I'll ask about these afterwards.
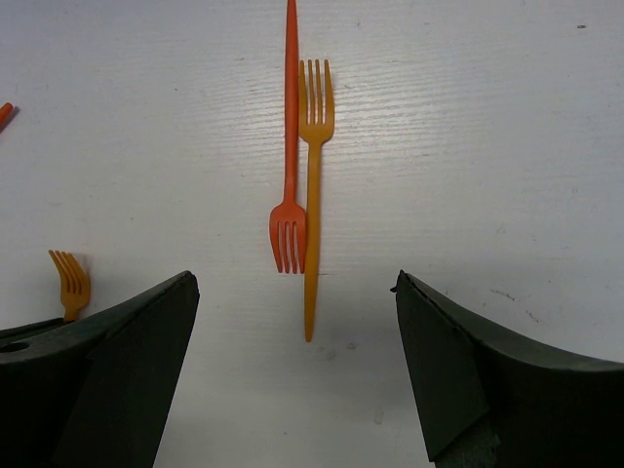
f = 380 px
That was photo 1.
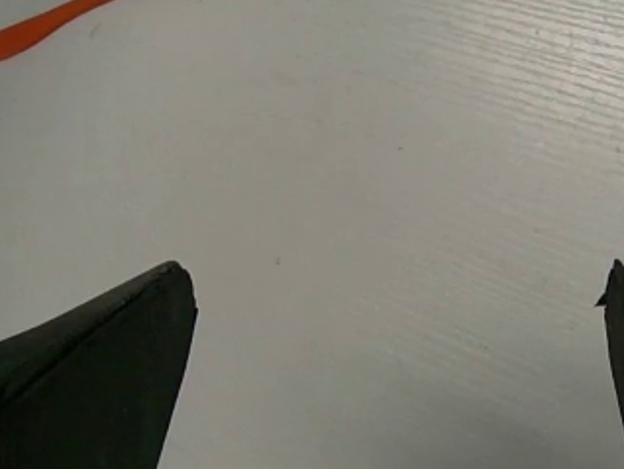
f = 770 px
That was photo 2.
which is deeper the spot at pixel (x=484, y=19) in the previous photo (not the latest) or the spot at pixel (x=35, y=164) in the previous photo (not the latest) The spot at pixel (x=35, y=164) in the previous photo (not the latest).
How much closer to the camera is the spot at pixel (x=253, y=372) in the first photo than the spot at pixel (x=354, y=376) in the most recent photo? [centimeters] 5.3 cm.
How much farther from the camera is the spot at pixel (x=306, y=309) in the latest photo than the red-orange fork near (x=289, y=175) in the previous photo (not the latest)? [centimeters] 8.5 cm.
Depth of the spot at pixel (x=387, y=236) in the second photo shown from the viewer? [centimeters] 31.4 cm.
